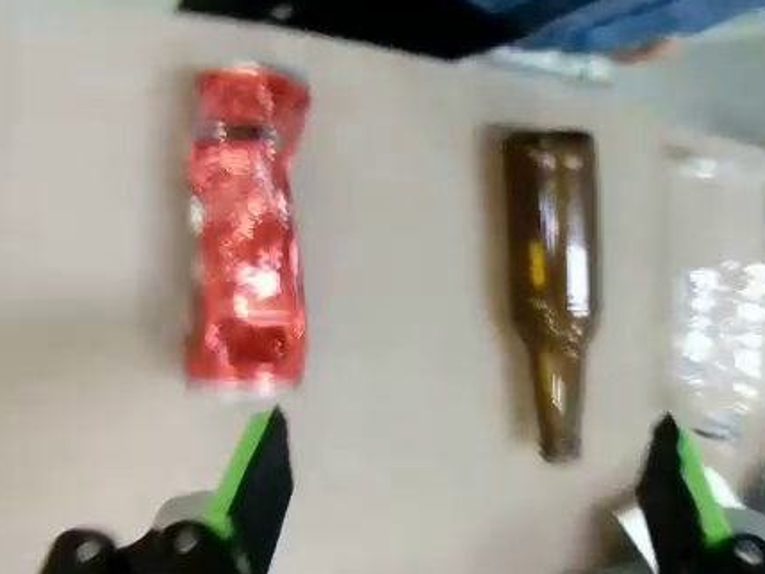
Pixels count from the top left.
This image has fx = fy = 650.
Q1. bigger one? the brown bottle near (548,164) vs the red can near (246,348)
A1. brown bottle

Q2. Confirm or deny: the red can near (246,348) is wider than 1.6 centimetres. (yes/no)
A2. Yes

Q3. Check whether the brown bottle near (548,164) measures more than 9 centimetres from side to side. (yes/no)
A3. No

